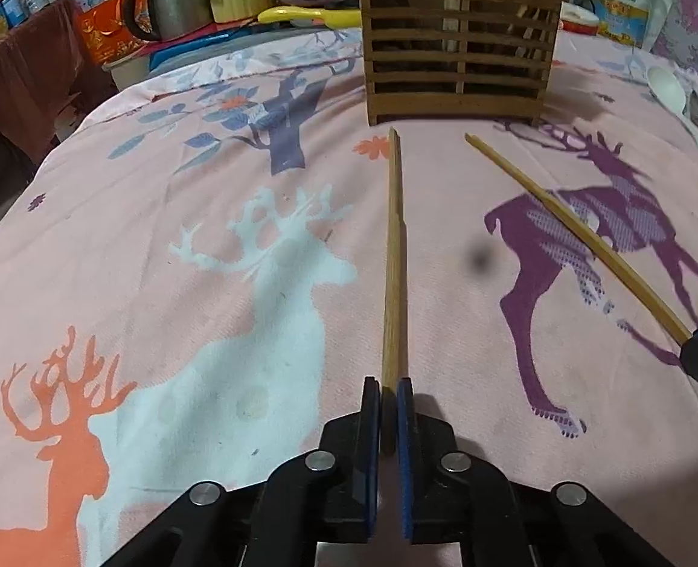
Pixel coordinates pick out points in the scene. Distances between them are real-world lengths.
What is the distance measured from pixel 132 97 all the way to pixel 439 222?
460 mm

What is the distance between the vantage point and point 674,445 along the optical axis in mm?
95

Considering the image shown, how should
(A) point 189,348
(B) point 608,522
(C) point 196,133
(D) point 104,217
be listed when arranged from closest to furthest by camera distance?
(B) point 608,522, (A) point 189,348, (D) point 104,217, (C) point 196,133

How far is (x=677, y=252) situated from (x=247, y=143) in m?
0.295

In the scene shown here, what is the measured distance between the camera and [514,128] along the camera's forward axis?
0.249 metres

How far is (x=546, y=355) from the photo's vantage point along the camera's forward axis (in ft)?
0.430

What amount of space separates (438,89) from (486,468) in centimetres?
25.6

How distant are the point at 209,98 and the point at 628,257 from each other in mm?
389

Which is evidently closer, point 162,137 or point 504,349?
point 504,349

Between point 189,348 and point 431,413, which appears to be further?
point 189,348

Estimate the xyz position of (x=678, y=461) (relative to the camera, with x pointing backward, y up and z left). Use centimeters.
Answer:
(-9.1, -7.1, -12.9)

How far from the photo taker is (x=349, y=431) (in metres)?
0.090

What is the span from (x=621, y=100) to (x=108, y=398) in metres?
0.505

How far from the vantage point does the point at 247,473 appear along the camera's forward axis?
113 mm

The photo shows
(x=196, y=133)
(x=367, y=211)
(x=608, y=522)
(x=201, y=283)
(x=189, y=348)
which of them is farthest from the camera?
(x=196, y=133)

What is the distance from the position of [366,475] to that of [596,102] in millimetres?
392

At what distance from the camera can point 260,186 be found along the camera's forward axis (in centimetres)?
21.4

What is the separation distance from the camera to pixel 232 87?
34.6 cm

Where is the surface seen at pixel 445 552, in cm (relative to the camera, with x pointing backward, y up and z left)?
(-9.1, -8.4, -2.8)

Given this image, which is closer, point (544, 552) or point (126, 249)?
point (544, 552)

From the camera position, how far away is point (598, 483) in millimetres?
95

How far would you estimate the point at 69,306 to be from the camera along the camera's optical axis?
17.0 cm

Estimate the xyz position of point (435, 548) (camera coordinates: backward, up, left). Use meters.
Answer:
(-0.092, -0.083, -0.025)
